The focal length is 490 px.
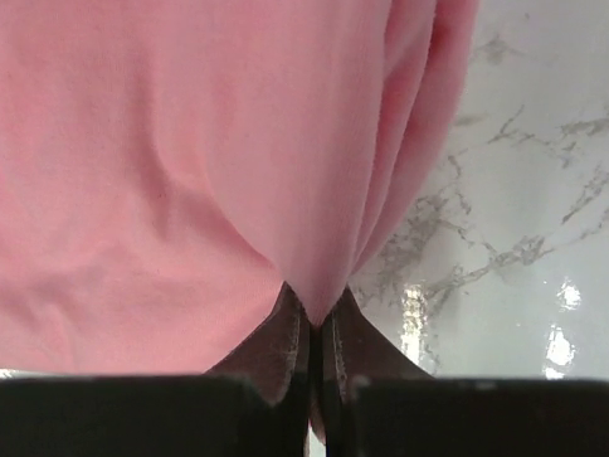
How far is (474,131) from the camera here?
0.17 metres

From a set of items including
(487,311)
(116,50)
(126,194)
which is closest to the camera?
(116,50)

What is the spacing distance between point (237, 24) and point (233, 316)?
0.10 meters

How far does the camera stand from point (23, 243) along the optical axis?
0.20 metres

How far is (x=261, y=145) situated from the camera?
135 millimetres

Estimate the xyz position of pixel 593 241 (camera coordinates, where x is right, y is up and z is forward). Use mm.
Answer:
(115, -5, 191)

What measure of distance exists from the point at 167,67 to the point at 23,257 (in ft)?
0.36

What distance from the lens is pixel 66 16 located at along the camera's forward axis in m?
0.14

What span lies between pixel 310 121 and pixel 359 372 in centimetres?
6.7

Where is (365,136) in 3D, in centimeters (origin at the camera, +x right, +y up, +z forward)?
(1.5, 2.3, 12.0)

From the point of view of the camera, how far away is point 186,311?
0.600 feet

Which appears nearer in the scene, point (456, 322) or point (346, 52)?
point (346, 52)

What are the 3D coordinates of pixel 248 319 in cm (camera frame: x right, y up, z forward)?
(-1.9, -3.1, 17.2)

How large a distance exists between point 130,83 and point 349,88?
7.1 cm

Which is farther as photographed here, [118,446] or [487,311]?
[487,311]

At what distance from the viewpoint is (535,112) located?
0.544 feet

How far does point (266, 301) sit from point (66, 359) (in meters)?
0.11

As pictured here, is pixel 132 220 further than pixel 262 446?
Yes

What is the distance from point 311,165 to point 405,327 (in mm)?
125

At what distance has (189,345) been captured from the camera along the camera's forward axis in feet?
0.63

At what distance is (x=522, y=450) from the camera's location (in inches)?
1.22

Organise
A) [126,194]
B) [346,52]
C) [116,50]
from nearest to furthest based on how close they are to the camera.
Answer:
[346,52] → [116,50] → [126,194]

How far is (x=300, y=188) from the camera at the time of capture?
127mm
